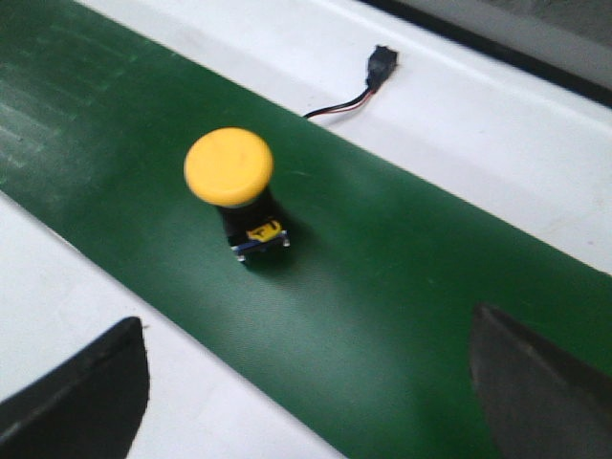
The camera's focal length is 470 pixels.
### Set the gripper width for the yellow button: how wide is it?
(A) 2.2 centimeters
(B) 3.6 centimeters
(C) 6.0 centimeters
B

